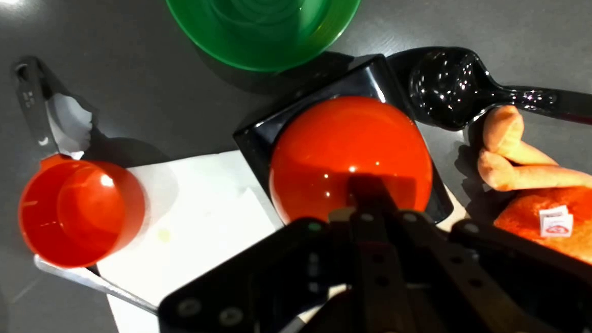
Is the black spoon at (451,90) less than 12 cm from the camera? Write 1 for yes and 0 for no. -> 0
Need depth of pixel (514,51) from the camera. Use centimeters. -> 27.4 cm.
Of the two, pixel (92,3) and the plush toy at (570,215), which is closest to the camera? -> Pretty sure it's the plush toy at (570,215).
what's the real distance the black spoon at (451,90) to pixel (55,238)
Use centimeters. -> Around 30.2 cm.
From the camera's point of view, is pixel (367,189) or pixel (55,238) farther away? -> Pixel (55,238), I'd say.
